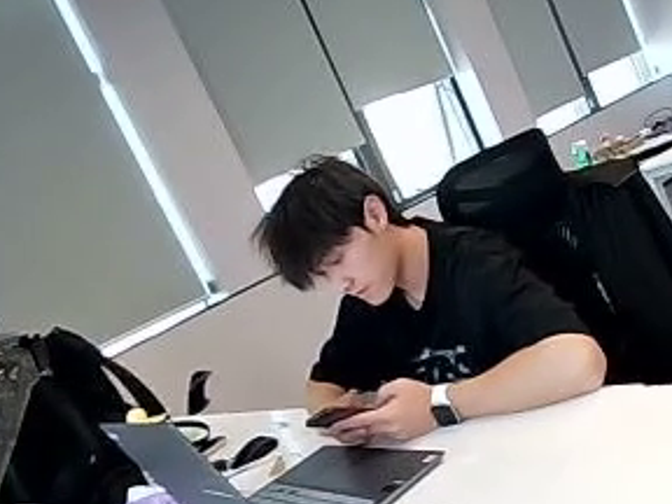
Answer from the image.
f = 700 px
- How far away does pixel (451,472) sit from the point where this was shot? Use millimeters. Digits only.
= 844
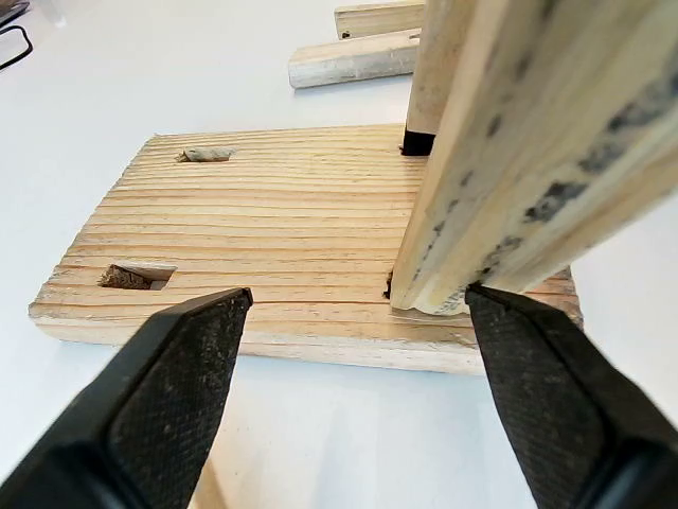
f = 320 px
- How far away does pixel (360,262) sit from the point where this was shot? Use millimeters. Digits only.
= 139
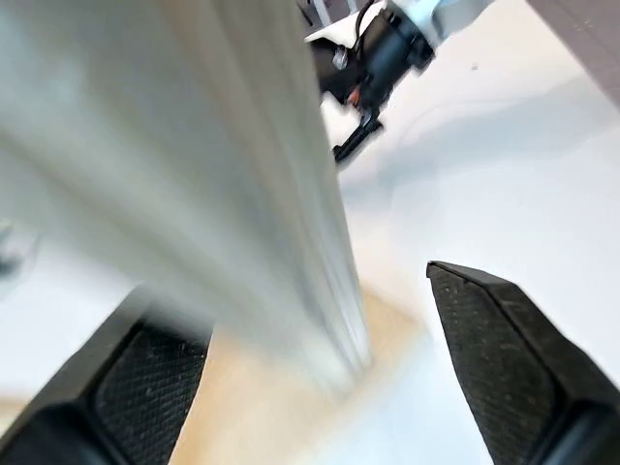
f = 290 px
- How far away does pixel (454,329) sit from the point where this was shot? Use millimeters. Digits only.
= 83
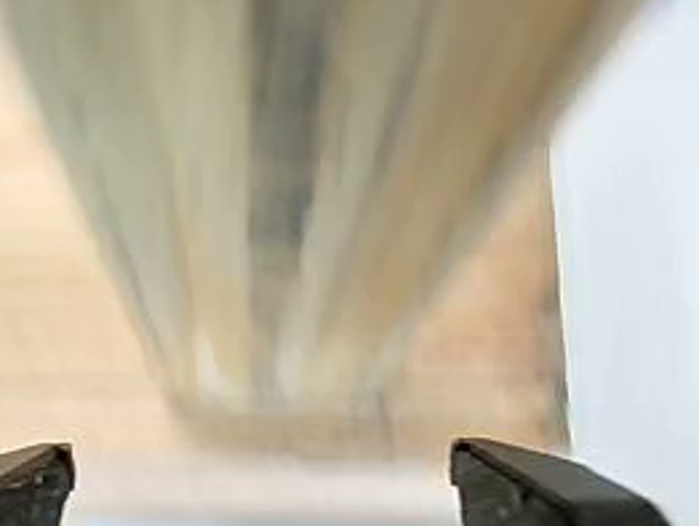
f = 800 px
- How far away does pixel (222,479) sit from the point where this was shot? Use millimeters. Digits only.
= 136
